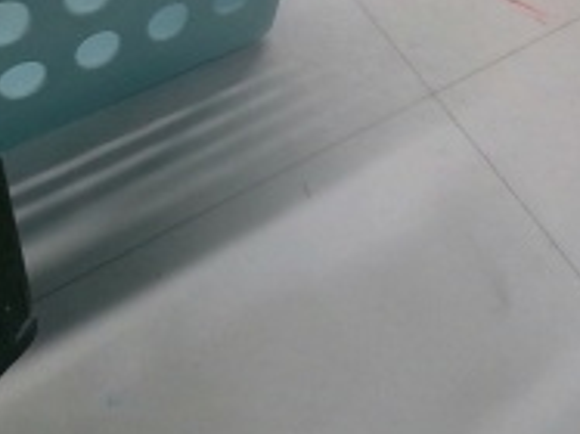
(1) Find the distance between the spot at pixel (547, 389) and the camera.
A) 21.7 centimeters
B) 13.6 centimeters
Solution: B
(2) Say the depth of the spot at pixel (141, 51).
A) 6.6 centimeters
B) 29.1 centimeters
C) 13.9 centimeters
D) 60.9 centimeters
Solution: C
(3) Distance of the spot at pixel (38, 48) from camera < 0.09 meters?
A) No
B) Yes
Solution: A
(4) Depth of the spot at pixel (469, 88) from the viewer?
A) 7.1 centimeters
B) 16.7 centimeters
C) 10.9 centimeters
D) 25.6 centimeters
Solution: B
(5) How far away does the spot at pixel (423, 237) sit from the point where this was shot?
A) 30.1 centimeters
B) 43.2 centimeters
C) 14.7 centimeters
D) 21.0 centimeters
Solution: C
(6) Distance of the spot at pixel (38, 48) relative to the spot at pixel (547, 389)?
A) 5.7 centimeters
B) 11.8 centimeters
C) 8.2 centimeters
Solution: B
